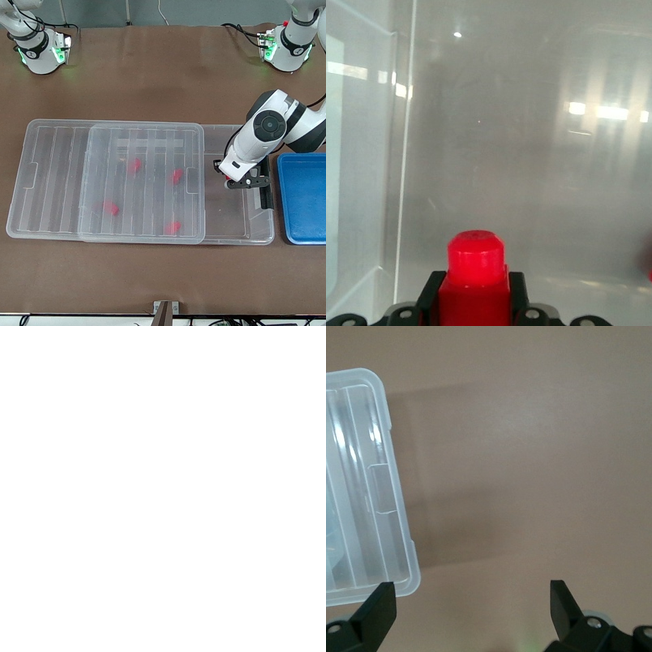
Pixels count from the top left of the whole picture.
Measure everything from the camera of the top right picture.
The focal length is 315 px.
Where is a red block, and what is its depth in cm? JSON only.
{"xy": [475, 311], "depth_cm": 13.5}
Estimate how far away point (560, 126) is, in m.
0.249
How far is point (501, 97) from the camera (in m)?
0.244
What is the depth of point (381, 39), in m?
0.235
